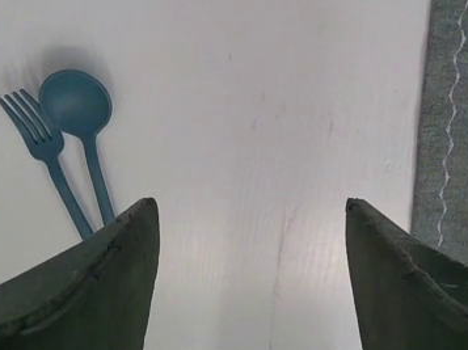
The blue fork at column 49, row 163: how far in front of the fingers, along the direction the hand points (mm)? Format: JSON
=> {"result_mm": 119}
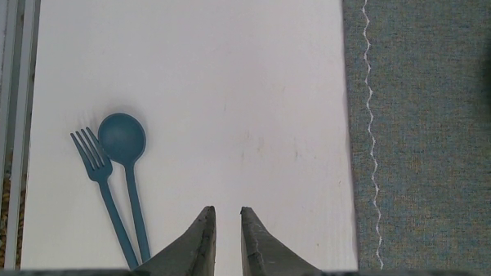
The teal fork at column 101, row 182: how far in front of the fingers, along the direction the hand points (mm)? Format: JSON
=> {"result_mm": 99}
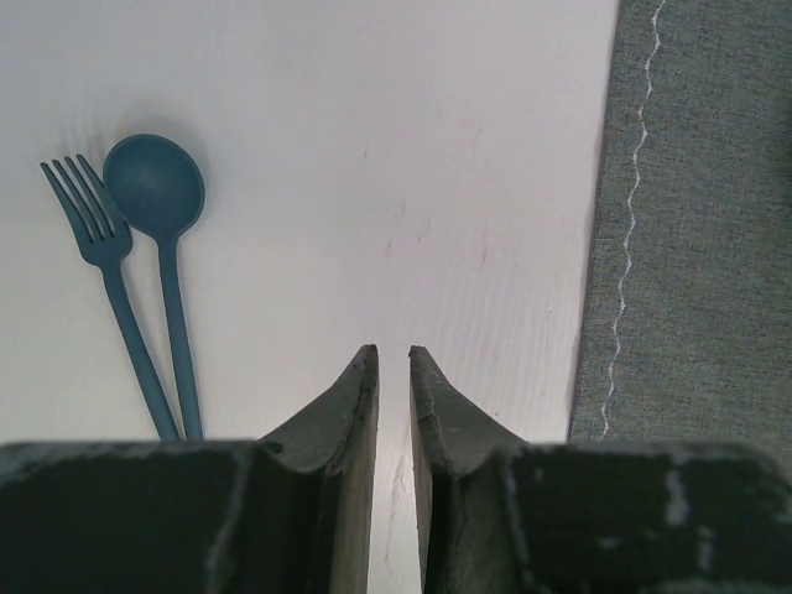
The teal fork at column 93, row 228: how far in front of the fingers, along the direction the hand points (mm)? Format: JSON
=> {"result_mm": 82}
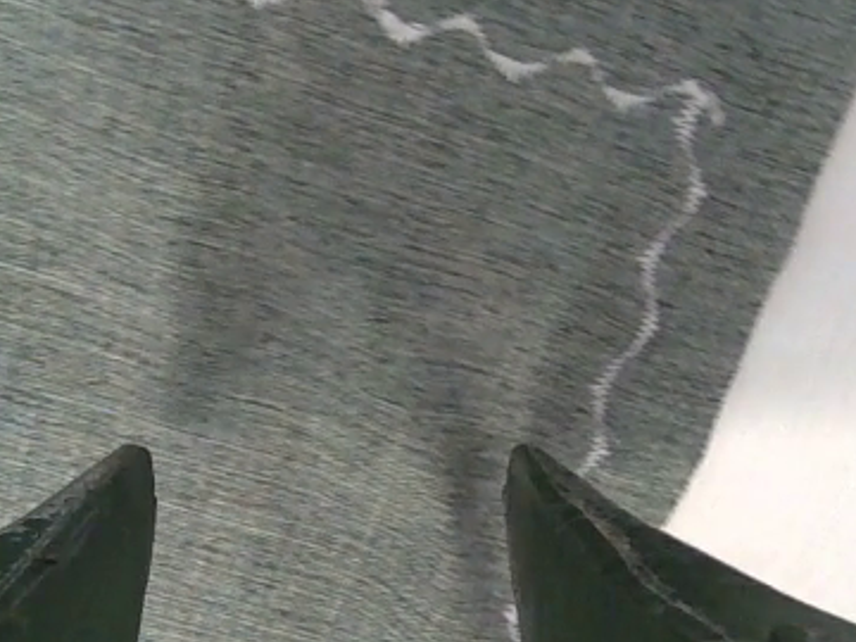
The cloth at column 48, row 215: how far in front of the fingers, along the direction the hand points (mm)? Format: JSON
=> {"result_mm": 27}
